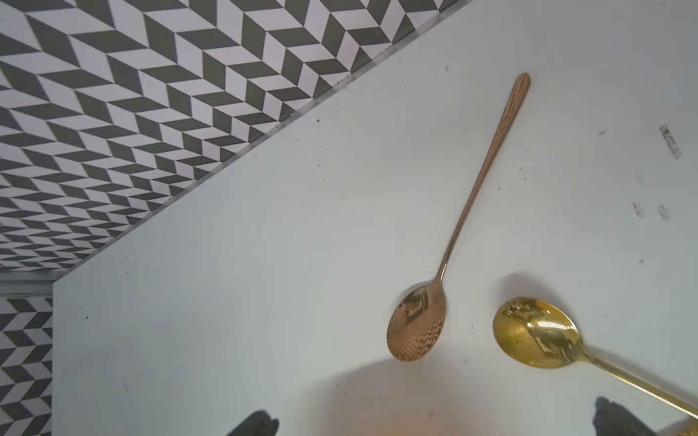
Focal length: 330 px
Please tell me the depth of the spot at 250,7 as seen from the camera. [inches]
~11.0 inches

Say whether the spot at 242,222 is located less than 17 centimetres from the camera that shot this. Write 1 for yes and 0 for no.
0

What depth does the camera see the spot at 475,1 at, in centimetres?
~26.9 centimetres

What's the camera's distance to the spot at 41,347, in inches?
~24.6 inches

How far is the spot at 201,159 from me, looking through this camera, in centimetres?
~43.7 centimetres

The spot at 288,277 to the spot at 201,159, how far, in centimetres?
~19.7 centimetres

